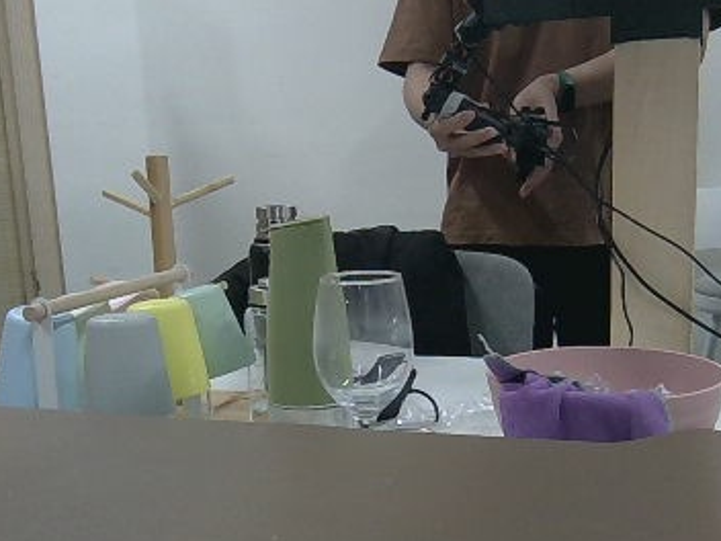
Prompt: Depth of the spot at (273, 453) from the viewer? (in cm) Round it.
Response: 59 cm

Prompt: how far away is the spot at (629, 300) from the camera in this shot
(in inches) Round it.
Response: 45 in

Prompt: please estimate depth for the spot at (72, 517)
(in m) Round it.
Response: 0.50 m

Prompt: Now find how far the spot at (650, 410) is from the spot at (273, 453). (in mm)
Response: 281 mm

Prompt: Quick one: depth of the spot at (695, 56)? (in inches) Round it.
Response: 43 in

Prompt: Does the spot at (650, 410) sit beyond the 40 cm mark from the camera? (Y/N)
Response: Y

